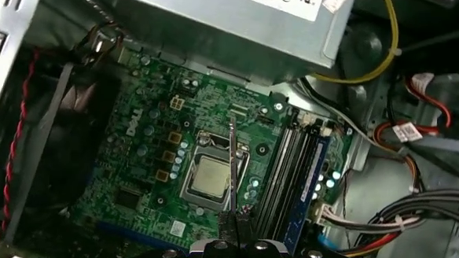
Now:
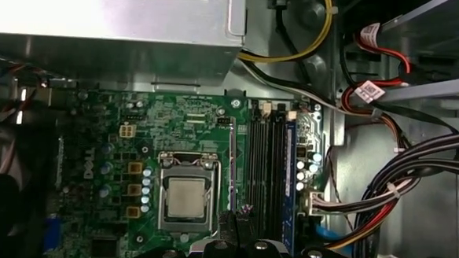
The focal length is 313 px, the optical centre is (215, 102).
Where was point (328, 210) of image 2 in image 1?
[334, 223]
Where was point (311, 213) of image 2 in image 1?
[318, 222]
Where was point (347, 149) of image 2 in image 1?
[362, 176]
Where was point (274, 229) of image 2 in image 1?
[280, 227]
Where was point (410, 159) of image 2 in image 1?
[422, 200]
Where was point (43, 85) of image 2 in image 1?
[118, 42]
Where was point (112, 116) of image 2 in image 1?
[166, 86]
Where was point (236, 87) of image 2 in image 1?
[281, 92]
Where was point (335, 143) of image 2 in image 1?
[354, 167]
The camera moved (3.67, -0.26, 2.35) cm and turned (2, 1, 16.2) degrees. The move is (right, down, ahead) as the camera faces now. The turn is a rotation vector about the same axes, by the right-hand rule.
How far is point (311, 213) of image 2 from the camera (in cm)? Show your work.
In image 1: (318, 222)
Lens distortion: small
Corrected for the turn = (318, 222) rotated by (-2, -1, -16.2) degrees = (344, 201)
Disparity in x = 344 - 311 = 33 px
Pixels from centre = 344 - 215 = 129 px
Depth = (focal length × move right - pixels from centre × move ahead) / disparity = (313 × 3.67 - 129 × 2.35) / 33 = (1148.71 - 303.15) / 33 = 845.56 / 33 = 25.6 cm
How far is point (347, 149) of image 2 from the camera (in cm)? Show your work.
In image 1: (362, 176)
Lens distortion: small
Corrected for the turn = (362, 176) rotated by (-2, -1, -16.2) degrees = (373, 144)
Disparity in x = 373 - 347 = 26 px
Pixels from centre = 373 - 215 = 158 px
Depth = (focal length × move right - pixels from centre × move ahead) / disparity = (313 × 3.67 - 158 × 2.35) / 26 = (1148.71 - 371.3) / 26 = 777.41 / 26 = 29.9 cm
